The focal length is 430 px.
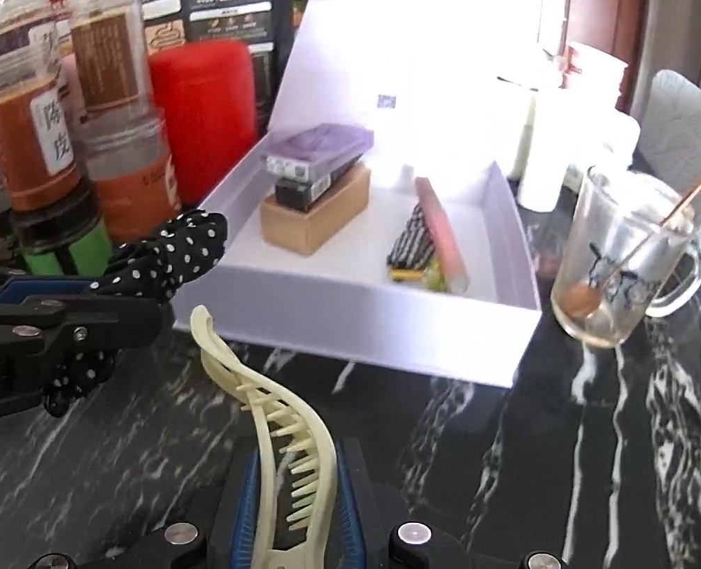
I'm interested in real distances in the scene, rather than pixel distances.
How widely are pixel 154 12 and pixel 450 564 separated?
0.508 m

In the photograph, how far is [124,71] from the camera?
264 mm

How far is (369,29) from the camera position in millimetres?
436

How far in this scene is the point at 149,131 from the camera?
0.291 metres

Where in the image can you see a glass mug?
[622,265]

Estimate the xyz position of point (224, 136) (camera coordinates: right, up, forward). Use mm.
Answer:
(-109, 135, 358)

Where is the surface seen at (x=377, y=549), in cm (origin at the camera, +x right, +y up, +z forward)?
(0.6, -4.9, 7.0)

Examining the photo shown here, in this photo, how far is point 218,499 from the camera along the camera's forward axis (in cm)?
8.3

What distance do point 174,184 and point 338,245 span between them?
149 millimetres

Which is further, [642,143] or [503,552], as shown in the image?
[642,143]

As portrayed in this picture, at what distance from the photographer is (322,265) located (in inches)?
12.83

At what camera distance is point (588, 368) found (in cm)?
26.4

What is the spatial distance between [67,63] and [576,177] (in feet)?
1.809

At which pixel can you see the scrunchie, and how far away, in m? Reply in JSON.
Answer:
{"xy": [174, 255], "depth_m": 0.154}

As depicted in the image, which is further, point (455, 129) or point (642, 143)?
point (642, 143)

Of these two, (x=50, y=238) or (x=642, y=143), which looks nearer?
(x=50, y=238)

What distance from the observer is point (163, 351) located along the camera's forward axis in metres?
0.255

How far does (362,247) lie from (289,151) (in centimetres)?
9.5

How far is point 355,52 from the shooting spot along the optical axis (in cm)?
42.5
